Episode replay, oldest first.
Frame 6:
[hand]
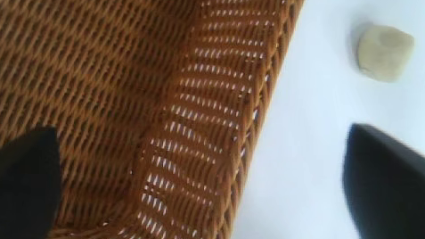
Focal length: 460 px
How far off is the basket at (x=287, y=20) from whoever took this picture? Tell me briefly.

About 29.2 centimetres.

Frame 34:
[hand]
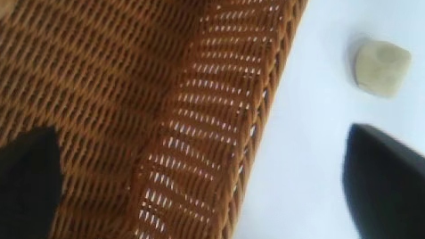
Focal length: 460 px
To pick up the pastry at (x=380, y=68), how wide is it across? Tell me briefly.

Something like 5.4 centimetres.

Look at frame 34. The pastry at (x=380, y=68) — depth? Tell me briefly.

Roughly 48.2 centimetres.

